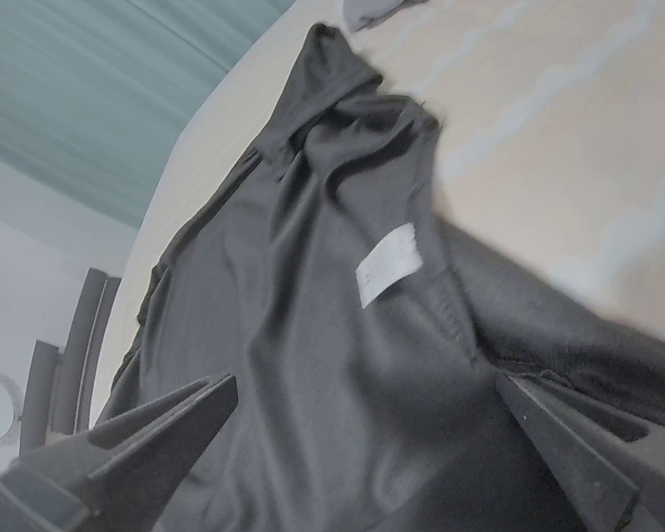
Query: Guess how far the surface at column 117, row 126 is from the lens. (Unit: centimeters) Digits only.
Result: 144.5
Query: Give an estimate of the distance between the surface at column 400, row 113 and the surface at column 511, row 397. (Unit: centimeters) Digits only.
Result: 14.1
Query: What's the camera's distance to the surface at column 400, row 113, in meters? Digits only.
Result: 0.139
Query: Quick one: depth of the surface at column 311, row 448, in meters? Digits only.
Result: 0.122
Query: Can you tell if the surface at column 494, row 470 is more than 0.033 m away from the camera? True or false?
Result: True
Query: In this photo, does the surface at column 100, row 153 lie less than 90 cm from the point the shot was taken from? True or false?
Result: False
